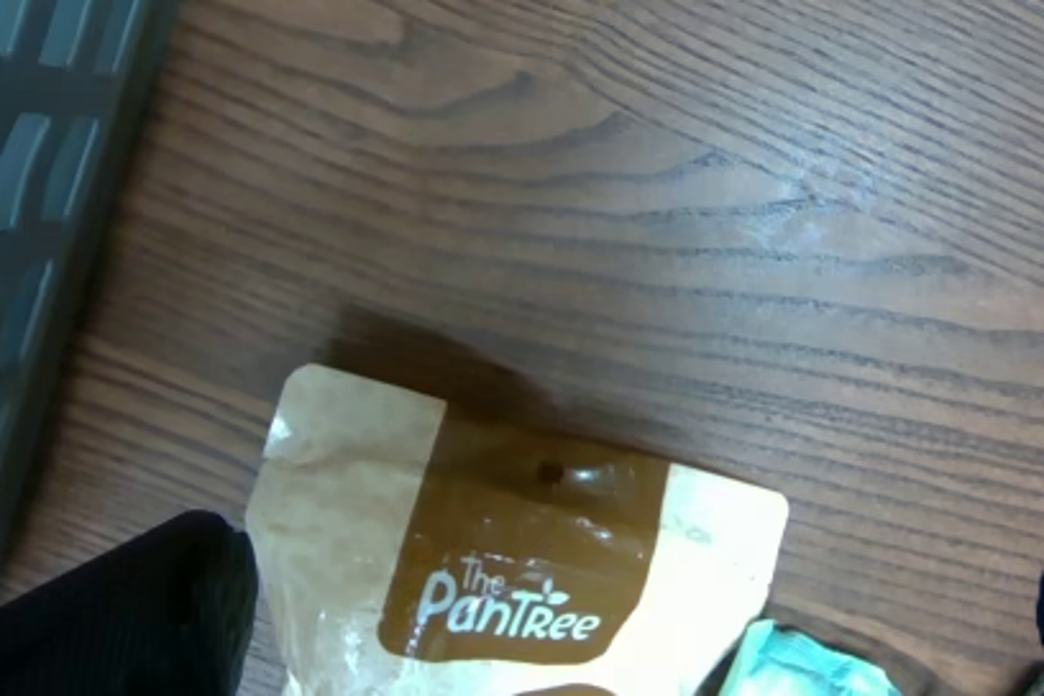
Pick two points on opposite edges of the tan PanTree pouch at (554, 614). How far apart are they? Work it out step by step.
True size: about 14.0 cm
Edges: (252, 533), (717, 659)
Apparent size = sqrt((717 - 252)^2 + (659 - 533)^2) = 482 px
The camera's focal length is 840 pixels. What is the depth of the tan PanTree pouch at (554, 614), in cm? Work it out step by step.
Depth = focal length * true size / apparent size = 840 * 14.0 / 482 = 24.4 cm
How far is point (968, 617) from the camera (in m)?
0.273
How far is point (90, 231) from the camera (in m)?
0.215
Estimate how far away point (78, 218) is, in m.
0.202
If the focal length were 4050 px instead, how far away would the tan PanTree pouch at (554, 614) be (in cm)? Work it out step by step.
Depth = focal length * true size / apparent size = 4050 * 14.0 / 482 = 117.6 cm
